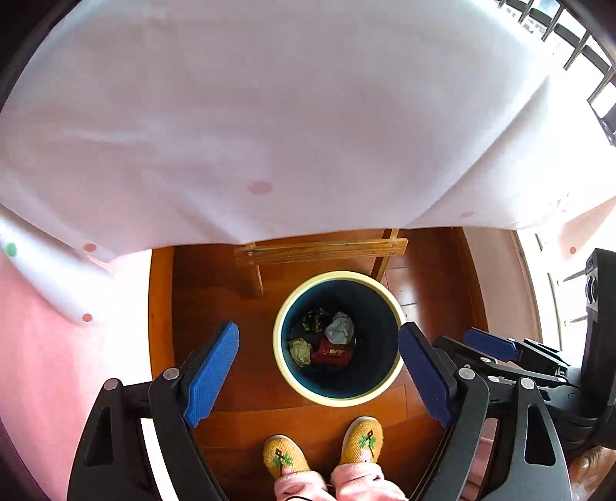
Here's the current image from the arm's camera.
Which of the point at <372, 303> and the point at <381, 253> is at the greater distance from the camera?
the point at <381, 253>
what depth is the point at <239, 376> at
597 millimeters
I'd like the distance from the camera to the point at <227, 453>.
498 millimeters
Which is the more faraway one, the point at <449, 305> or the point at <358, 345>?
the point at <449, 305>
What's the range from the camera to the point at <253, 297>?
675 millimeters
